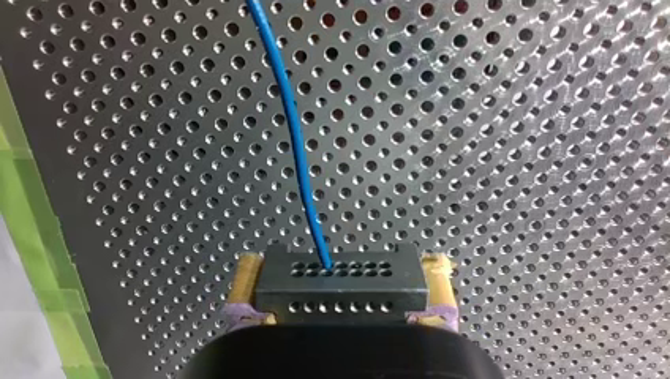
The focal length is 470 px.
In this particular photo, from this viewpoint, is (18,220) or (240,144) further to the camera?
(18,220)

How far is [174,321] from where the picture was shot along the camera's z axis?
41.4cm

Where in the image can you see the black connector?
(340,297)

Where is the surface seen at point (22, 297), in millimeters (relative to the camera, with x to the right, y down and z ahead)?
(-266, 80, 404)

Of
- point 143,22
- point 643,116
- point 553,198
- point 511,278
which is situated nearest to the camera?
point 143,22

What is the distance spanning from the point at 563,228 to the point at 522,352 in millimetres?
130

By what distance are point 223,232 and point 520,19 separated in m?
0.254

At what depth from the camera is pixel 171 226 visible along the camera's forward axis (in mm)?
373

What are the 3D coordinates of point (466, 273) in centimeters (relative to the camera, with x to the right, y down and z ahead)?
(10.5, 5.7, 38.4)

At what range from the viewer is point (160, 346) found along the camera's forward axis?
0.431 meters

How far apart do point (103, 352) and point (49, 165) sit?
188mm

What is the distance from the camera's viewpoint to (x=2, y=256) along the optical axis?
38.3 centimetres

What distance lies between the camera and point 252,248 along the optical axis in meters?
0.377

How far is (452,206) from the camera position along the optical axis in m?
0.361

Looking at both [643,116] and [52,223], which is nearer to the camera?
[643,116]

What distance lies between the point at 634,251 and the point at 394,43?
249mm

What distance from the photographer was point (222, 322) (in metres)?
0.418

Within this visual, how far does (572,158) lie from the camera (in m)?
0.333
